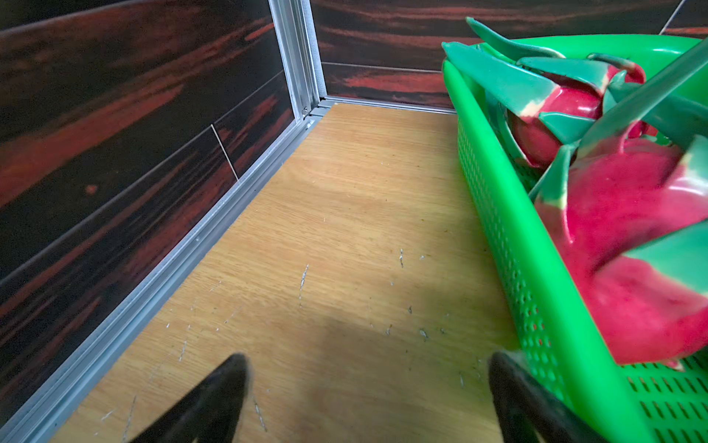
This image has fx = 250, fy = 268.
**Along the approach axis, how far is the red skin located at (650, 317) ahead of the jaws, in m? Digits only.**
0.013

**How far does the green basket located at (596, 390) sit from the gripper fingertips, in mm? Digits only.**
70

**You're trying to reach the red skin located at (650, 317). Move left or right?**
right

